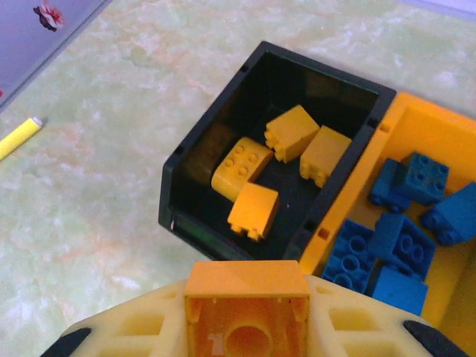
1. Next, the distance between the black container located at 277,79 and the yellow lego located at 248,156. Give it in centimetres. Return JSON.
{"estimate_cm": 8}
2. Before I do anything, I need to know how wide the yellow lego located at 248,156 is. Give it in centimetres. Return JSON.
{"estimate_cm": 3}
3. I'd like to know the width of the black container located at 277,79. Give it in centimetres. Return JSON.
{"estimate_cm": 12}
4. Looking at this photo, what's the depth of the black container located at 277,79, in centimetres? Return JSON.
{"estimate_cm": 27}
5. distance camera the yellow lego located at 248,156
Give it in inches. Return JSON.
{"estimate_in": 11}
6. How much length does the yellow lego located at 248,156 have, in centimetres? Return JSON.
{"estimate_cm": 6}
